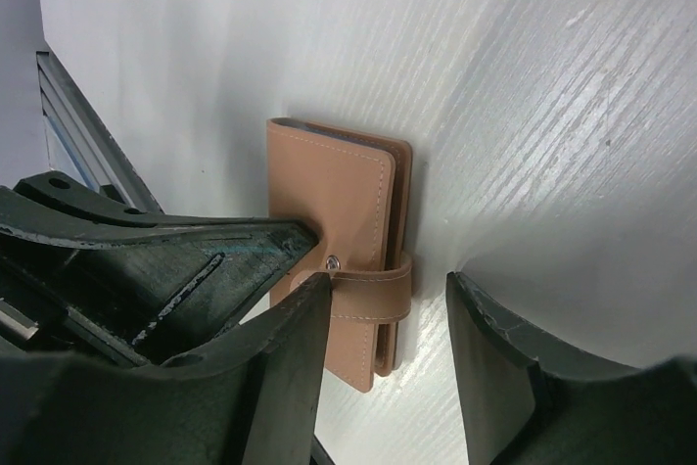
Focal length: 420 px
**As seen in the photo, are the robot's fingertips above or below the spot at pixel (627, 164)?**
The robot's fingertips appear below the spot at pixel (627, 164) in the photo.

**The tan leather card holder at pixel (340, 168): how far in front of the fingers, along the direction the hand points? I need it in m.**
Around 0.036 m forward.

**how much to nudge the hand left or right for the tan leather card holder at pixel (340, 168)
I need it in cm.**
1.7 cm to the left, roughly.

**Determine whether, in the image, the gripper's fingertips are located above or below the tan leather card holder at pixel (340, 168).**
In the image, the gripper's fingertips are below the tan leather card holder at pixel (340, 168).

